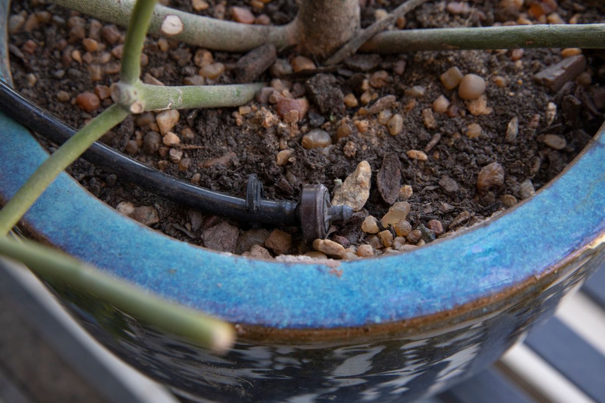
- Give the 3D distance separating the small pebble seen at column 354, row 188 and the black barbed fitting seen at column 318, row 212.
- 2.4 cm
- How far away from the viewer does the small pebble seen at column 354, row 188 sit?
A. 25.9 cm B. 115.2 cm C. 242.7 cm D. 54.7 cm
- A. 25.9 cm
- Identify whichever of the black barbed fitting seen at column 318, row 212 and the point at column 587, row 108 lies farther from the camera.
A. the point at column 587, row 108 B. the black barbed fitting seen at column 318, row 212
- A. the point at column 587, row 108
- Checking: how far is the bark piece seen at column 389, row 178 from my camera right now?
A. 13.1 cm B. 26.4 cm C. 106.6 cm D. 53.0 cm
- B. 26.4 cm
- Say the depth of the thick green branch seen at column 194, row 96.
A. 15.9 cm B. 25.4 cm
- B. 25.4 cm
